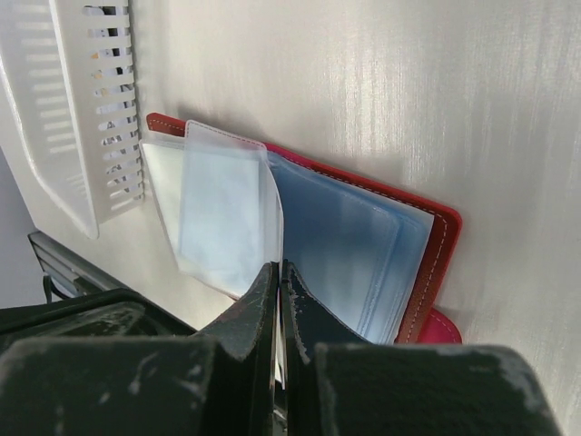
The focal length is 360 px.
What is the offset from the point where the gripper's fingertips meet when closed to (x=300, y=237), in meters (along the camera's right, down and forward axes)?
(0.008, -0.013, 0.011)

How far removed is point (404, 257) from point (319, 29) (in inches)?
3.36

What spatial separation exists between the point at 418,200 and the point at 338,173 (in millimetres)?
32

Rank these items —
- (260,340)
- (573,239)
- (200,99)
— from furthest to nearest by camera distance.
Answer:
(200,99), (573,239), (260,340)

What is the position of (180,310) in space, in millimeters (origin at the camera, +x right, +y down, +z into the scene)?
(-91, 74, 294)

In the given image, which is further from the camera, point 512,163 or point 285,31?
point 285,31

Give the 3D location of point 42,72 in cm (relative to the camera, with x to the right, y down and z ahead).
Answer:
(-17.2, -10.3, 24.3)

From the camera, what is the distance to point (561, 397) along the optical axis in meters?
0.113

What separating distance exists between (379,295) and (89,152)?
16.9 cm

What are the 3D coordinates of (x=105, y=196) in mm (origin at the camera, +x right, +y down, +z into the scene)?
(-115, -15, 219)

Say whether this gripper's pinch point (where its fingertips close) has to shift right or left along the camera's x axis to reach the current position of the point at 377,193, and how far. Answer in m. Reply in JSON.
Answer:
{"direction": "right", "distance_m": 0.035}

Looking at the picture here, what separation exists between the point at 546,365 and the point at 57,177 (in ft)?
1.027

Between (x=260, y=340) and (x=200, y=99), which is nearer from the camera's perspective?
(x=260, y=340)

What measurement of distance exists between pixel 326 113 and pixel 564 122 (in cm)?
7.2

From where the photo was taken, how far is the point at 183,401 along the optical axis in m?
0.030

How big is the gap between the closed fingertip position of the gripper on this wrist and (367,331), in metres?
0.048

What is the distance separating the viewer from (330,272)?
0.157 metres

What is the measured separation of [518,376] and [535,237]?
0.085 meters

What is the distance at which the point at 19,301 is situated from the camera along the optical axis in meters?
0.610

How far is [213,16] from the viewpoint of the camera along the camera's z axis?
0.489ft

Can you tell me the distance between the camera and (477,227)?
11.0 centimetres

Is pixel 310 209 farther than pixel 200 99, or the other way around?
pixel 200 99

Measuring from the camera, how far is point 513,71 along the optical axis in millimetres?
90

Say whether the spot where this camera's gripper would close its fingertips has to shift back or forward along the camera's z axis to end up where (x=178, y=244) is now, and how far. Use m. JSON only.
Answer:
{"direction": "forward", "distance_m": 0.058}

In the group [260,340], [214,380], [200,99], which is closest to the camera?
[214,380]

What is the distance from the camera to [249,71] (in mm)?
148

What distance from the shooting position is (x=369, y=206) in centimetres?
13.2
